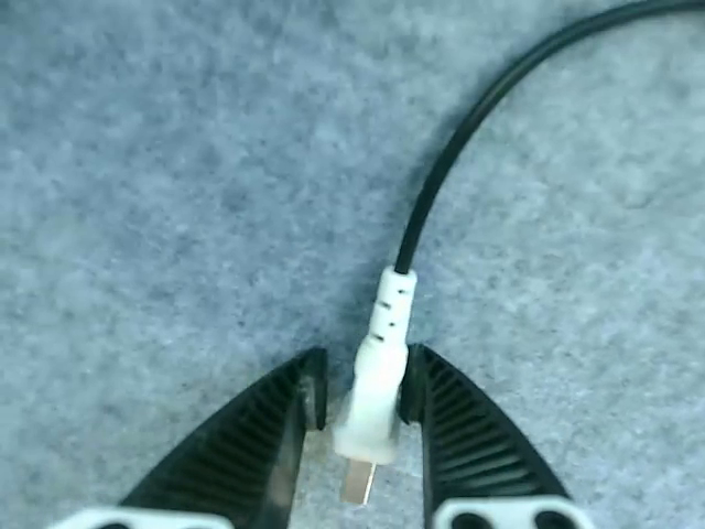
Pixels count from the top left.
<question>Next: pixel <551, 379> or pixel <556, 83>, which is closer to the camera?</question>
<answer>pixel <556, 83></answer>
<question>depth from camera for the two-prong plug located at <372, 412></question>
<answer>approximately 11.8cm</answer>
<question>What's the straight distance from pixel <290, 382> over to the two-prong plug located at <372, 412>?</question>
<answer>approximately 2.2cm</answer>
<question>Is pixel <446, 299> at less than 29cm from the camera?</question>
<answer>yes</answer>
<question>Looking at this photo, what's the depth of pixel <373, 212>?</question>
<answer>approximately 13.2cm</answer>
